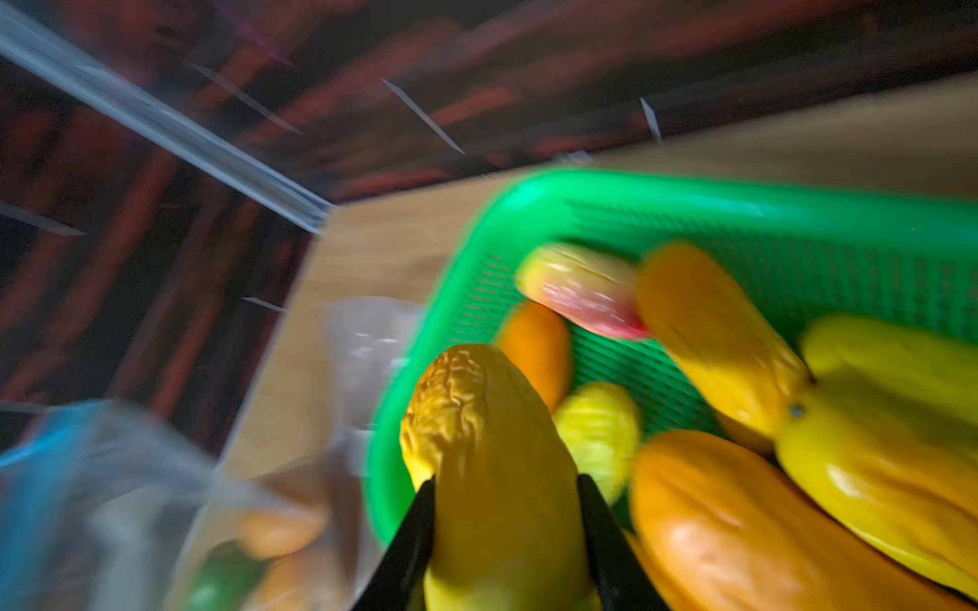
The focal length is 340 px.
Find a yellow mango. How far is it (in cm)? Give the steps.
Position in the image: (480, 438)
Endpoints: (435, 489), (575, 469)
Apparent size = √((575 - 435)² + (489 - 469)²) = 141 px
True size ≈ 3.6 cm
Depth = focal length · true size / apparent size = 340 · 3.6 / 141 = 8.7 cm
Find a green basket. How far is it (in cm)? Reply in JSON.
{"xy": [816, 251], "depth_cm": 16.4}
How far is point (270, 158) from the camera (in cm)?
60.3
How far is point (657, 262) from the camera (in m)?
0.204
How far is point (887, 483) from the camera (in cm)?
12.6
